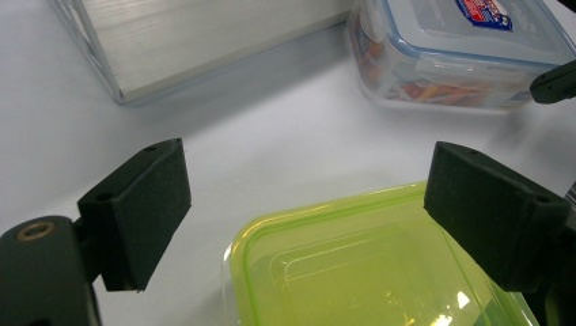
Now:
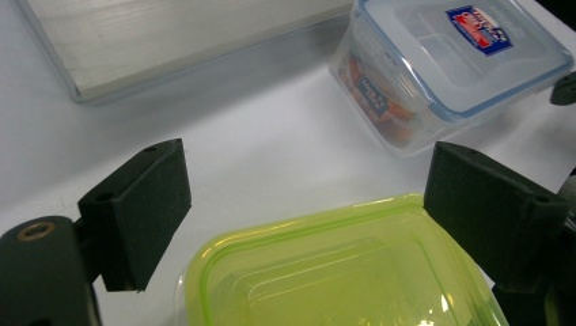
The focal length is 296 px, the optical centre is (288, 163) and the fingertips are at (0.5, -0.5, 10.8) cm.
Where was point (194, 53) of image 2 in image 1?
[222, 56]
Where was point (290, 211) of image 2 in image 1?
[314, 199]
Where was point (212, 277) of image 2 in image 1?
[251, 256]
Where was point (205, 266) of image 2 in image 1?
[246, 245]
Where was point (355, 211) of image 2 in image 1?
[374, 197]
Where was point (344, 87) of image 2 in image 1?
[361, 83]
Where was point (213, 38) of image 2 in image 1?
[238, 42]
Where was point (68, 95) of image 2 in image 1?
[111, 98]
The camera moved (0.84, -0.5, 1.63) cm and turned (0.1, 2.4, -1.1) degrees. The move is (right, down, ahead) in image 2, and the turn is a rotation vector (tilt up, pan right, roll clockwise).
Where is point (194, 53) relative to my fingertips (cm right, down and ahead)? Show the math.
Same point in image 1: (222, 56)
Lens distortion: small
Without the rotation = (222, 56) rotated by (-0.1, -2.4, 1.1) degrees = (211, 54)
Parallax in x = 211 - 194 = 17 px
Pixels from centre = 211 - 288 = -77 px
Depth = (focal length · move right - pixels from centre · move ahead) / parallax = (296 · 0.84 - (-77) · 1.63) / 17 = (248.64 - (-125.51)) / 17 = 374.15 / 17 = 22.0 cm
Right of the camera = (x - centre x) · depth / focal length = (194 - 288) · 22.0 / 296 = -7.0 cm
Down from the camera = (y - centre y) · depth / focal length = (53 - 163) · 22.0 / 296 = -8.2 cm
From the fingertips = (right, down, depth) - fingertips = (-7.0, -8.2, 22.0) - (0.5, -0.5, 10.8) = (-7.5, -7.7, 11.2) cm
Between the fingers? no
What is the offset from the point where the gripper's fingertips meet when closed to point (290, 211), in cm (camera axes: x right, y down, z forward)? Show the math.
Same point in image 1: (314, 199)
Lens distortion: small
Without the rotation = (314, 199) rotated by (-0.1, -2.4, 1.1) degrees = (301, 200)
Parallax in x = 301 - 290 = 11 px
Pixels from centre = 301 - 288 = 13 px
Depth = (focal length · move right - pixels from centre · move ahead) / parallax = (296 · 0.84 - 13 · 1.63) / 11 = (248.64 - 21.19) / 11 = 227.45 / 11 = 20.7 cm
Right of the camera = (x - centre x) · depth / focal length = (290 - 288) · 20.7 / 296 = 0.1 cm
Down from the camera = (y - centre y) · depth / focal length = (211 - 163) · 20.7 / 296 = 3.4 cm
From the fingertips = (right, down, depth) - fingertips = (0.1, 3.4, 20.7) - (0.5, -0.5, 10.8) = (-0.4, 3.9, 9.9) cm
Between the fingers? no
